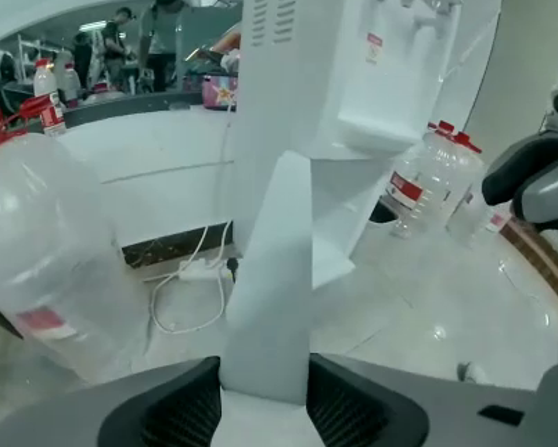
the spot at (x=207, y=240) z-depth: 63.3 cm.
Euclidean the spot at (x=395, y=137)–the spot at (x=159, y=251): 64.2 cm.
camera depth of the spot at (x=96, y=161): 37.5 cm.
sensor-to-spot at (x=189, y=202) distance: 54.6 cm.
